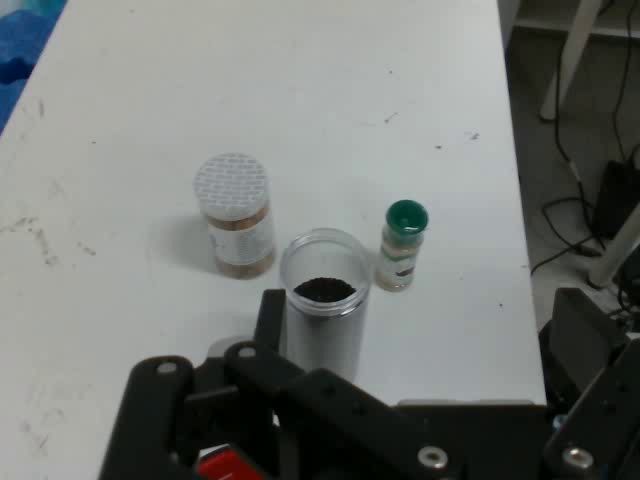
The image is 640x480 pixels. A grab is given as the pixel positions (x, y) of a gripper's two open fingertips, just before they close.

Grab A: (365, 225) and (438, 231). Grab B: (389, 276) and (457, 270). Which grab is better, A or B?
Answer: A

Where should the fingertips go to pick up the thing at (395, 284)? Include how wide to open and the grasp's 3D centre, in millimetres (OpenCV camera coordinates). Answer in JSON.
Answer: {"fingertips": [[370, 229], [435, 242]], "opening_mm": 59, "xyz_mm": [74, -3, 547]}

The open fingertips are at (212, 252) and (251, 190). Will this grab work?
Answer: No

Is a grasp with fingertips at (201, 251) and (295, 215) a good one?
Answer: No

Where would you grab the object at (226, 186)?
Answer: [[187, 211], [281, 194]]

